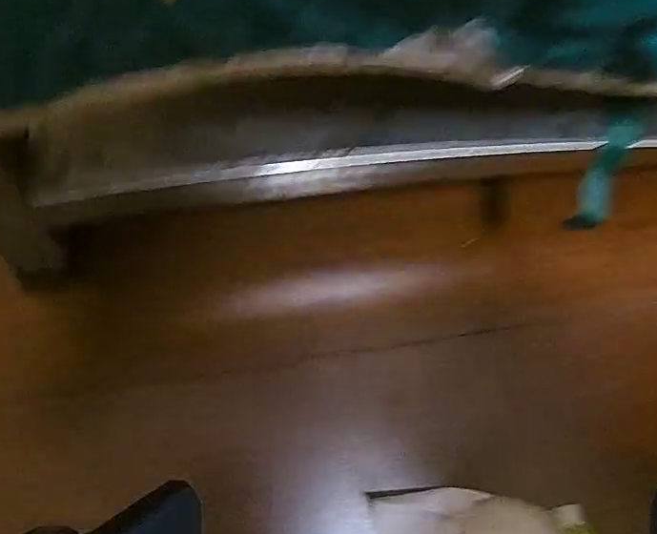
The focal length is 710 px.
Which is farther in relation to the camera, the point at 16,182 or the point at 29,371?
the point at 29,371

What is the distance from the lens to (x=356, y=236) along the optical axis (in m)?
0.402

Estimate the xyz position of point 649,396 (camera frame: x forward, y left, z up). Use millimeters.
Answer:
(400, -195, -78)

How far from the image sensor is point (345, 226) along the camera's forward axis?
0.403 m

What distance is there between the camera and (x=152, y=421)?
1.182 ft

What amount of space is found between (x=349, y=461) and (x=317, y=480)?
0.066ft

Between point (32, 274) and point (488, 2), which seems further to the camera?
point (32, 274)

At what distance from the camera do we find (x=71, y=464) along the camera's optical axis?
348mm

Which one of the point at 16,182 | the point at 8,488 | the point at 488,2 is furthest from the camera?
the point at 8,488

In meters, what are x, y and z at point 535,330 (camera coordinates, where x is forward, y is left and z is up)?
(0.401, -0.120, -0.036)

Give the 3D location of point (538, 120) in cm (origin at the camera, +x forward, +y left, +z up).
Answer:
(30.6, -9.2, 6.7)

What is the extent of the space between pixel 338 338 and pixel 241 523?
11.2cm

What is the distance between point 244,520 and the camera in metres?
0.353

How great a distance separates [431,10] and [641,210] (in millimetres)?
333

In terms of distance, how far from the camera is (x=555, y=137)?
12.07 inches

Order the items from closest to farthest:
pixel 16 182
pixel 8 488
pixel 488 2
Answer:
pixel 488 2 → pixel 16 182 → pixel 8 488

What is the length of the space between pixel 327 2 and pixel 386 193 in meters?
0.264

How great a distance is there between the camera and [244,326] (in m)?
0.380

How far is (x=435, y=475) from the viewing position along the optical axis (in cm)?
37.2

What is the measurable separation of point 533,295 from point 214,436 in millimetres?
199

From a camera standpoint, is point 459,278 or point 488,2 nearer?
point 488,2

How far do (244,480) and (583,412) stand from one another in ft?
0.647

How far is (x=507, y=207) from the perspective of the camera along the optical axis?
0.420 meters
